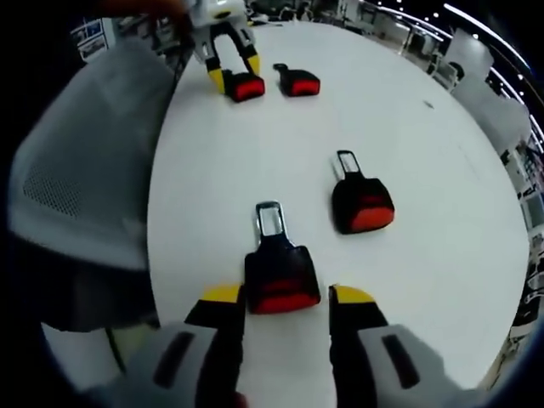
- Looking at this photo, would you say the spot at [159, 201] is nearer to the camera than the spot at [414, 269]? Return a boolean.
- false
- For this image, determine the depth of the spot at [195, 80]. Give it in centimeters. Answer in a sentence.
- I'd say 28.6 cm.
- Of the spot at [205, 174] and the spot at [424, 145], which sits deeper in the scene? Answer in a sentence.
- The spot at [424, 145] lies farther out.
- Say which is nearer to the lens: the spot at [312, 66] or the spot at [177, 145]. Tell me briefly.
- Closer: the spot at [177, 145]
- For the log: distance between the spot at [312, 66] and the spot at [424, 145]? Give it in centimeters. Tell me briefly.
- ~29.2 cm
